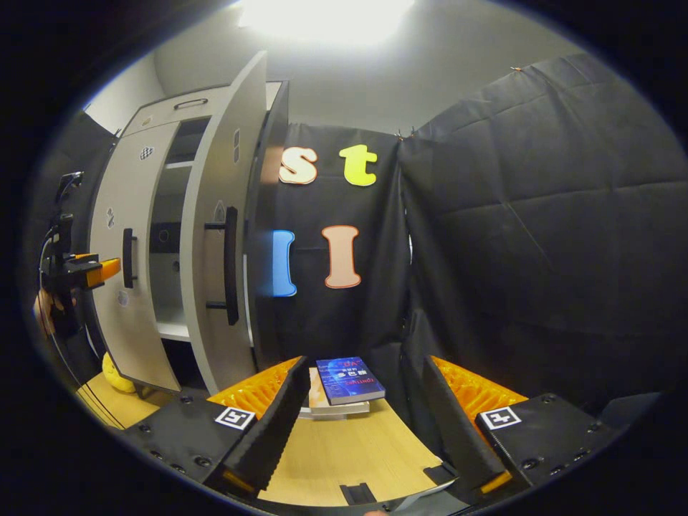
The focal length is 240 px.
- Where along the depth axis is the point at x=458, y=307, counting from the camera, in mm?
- It's 741 mm away.
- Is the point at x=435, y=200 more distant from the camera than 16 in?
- Yes.
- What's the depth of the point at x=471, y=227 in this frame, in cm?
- 64.5 cm from the camera.
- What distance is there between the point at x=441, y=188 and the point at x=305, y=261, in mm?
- My estimate is 676 mm.
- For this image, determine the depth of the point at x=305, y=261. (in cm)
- I'd say 103.8 cm.
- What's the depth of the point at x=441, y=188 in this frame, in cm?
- It's roughly 78.5 cm from the lens.
